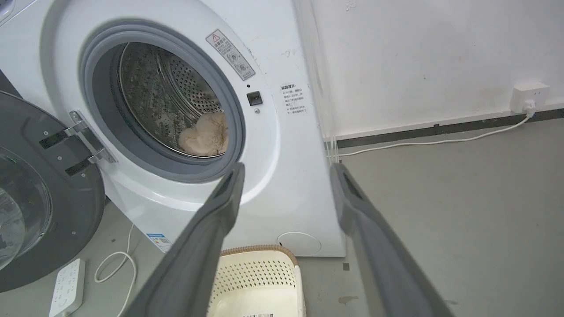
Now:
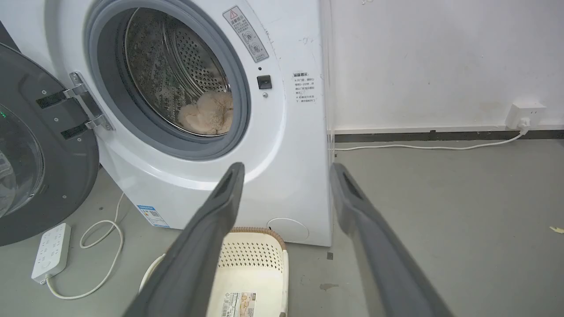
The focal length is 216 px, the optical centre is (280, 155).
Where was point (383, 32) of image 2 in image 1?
[370, 35]
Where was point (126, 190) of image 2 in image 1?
[135, 220]
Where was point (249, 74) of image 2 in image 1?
[239, 92]
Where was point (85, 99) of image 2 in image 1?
[86, 135]
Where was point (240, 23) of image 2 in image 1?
[223, 45]
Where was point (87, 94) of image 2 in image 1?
[87, 130]
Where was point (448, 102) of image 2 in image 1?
[447, 94]
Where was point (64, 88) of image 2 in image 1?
[65, 127]
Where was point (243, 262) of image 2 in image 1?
[257, 282]
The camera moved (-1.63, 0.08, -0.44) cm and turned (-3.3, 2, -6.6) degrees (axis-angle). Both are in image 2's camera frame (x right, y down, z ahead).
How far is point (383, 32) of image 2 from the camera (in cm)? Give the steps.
Match in image 1: (370, 35)
Lens distortion: small
Without the rotation = (370, 35) rotated by (3.3, -2, 6.6) degrees = (378, 31)
Shift in x = 378 - 383 = -5 px, too small to triangulate
Depth by eye ≈ 69.8 cm
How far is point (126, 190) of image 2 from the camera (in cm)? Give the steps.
Match in image 1: (135, 220)
Lens distortion: small
Without the rotation = (135, 220) rotated by (3.3, -2, 6.6) degrees = (120, 191)
Shift in x = 120 - 126 = -6 px, too small to triangulate
Depth by eye ≈ 63.3 cm
